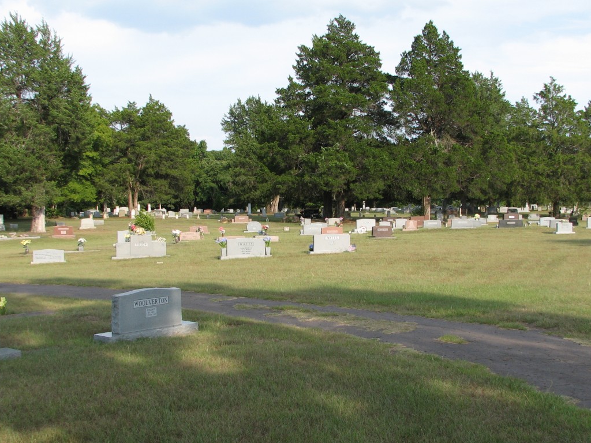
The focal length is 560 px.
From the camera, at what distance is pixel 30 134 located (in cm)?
4236

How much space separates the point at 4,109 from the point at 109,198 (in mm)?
29600

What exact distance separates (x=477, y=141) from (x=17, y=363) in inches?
2006

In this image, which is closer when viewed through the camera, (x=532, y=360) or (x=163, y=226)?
(x=532, y=360)

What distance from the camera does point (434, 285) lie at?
1376cm

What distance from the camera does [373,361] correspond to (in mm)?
6082

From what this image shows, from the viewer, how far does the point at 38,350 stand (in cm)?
691

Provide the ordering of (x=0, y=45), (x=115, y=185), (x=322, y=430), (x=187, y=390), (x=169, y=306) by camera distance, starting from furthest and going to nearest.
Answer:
(x=115, y=185)
(x=0, y=45)
(x=169, y=306)
(x=187, y=390)
(x=322, y=430)

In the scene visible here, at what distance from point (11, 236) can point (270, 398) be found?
3895 cm

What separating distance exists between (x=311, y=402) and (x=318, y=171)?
145 feet

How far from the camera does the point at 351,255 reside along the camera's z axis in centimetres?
2176

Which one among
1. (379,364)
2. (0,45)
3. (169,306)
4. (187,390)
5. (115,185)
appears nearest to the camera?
(187,390)

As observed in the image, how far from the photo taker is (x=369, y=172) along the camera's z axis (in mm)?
48370

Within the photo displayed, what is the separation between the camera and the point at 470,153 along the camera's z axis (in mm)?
51285

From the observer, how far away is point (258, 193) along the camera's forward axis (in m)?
53.2

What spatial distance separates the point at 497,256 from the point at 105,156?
5607cm

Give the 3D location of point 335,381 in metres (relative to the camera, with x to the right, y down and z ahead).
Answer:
(0.38, 1.53, 5.31)

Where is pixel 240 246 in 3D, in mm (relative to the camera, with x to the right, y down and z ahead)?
(-2142, 987, 21882)

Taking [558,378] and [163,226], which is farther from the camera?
[163,226]

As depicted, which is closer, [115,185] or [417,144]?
[417,144]

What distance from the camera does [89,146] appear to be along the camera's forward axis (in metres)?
47.7

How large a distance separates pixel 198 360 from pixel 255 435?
88.9 inches

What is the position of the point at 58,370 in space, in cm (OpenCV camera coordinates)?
(-248, 155, 579)
